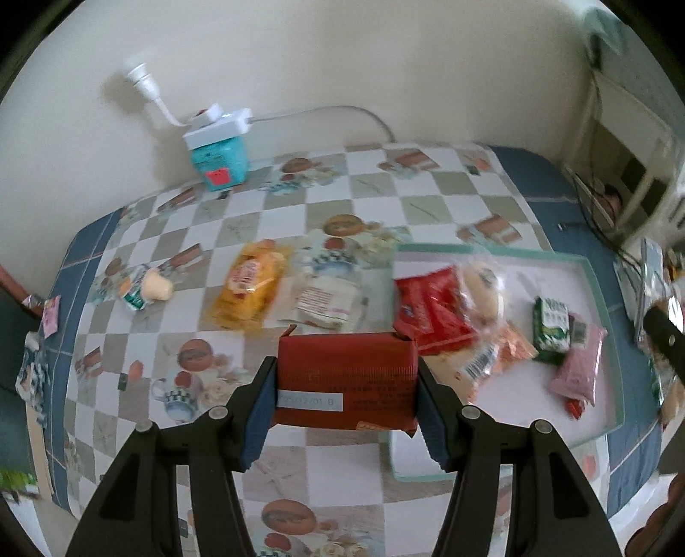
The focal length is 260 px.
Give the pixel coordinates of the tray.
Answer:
(593, 284)

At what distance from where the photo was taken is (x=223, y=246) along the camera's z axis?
0.34 metres

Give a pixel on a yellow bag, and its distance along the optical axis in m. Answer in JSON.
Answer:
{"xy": [250, 284], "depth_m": 0.255}

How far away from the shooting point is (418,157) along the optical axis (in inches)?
15.37

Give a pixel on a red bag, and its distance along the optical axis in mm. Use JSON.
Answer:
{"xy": [432, 310], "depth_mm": 217}

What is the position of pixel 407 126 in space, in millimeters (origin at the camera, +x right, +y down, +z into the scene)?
(121, -307, 398)

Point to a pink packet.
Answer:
(581,368)

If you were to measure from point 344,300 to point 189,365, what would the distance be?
0.629ft

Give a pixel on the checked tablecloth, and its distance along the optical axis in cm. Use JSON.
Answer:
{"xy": [376, 189], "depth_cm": 36.1}

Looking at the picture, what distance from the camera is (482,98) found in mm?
331

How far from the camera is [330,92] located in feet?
1.10

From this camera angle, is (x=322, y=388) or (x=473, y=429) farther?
(x=322, y=388)

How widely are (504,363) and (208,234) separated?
1.339 ft

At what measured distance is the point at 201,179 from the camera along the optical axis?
433 mm

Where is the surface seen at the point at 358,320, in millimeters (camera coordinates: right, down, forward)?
(18, 26, 266)

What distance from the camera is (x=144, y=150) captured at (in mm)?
353

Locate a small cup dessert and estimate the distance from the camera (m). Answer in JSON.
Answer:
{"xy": [149, 289], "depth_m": 0.276}

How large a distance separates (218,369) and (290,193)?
268 mm

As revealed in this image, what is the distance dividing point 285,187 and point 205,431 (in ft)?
1.26

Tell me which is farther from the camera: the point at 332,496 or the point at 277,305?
the point at 277,305

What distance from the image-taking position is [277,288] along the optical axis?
0.29m

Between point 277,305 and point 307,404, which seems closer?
point 307,404

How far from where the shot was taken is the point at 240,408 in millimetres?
77
